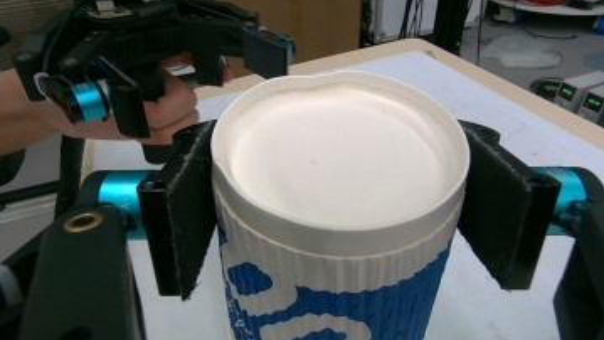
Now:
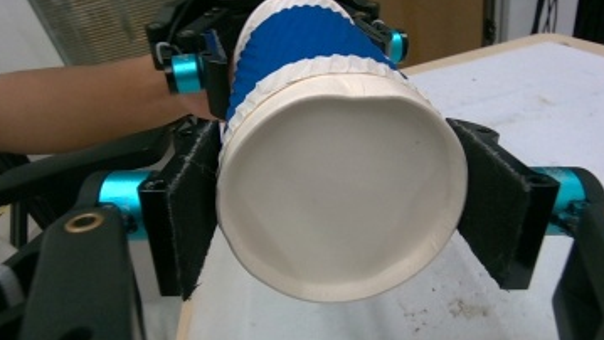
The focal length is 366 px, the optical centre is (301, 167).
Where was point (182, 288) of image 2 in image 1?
on the gripper
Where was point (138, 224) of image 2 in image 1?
on the gripper
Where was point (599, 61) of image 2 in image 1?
[456, 76]
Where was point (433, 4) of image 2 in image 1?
out of view
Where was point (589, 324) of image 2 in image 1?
on the gripper
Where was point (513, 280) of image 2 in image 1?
on the gripper
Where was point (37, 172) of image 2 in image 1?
out of view
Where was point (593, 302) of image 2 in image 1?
on the gripper
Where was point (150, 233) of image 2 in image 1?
on the gripper
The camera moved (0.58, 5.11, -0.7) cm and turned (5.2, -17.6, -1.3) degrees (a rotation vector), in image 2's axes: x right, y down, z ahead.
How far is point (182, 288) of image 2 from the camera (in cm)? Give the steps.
Match in image 1: it moves with the camera, so can't triangulate
Depth ≈ 8.2 cm
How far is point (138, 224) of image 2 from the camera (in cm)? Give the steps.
Match in image 1: it moves with the camera, so can't triangulate
Depth ≈ 8.0 cm
